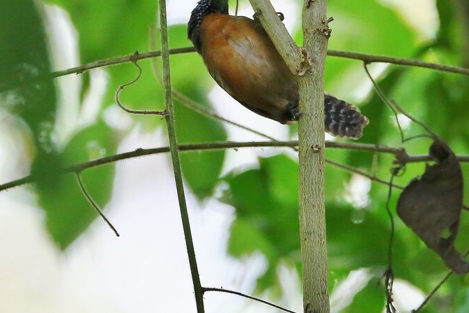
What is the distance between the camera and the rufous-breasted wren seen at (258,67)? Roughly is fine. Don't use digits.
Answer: eighty-eight centimetres
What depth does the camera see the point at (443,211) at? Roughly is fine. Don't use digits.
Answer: seventy-two centimetres
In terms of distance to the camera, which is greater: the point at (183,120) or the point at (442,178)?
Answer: the point at (183,120)
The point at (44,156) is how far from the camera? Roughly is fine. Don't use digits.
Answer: thirty-six centimetres
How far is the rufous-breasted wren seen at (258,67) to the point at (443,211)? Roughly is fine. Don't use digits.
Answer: twenty-two centimetres
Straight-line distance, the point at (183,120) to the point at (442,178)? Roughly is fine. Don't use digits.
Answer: twenty-six centimetres
